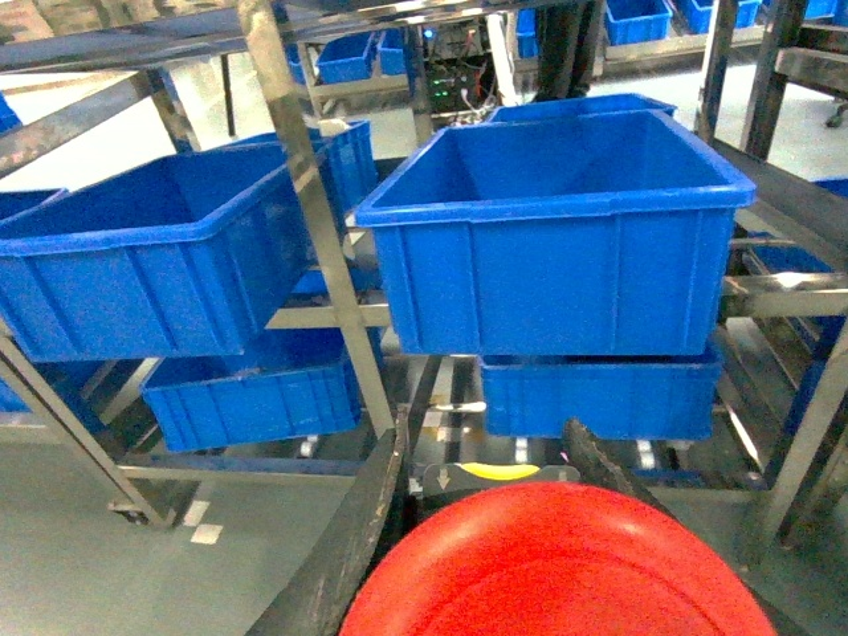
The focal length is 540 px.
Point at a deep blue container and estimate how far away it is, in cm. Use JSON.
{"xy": [555, 252], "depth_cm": 51.1}
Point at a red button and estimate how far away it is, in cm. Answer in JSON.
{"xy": [555, 570], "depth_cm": 6.5}
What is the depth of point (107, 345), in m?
0.679
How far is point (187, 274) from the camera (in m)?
0.600
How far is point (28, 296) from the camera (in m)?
0.644
